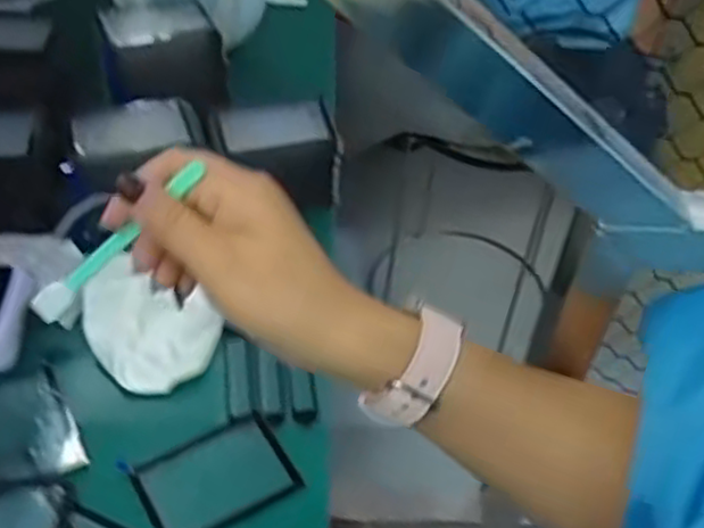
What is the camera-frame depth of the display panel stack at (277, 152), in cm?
57.9
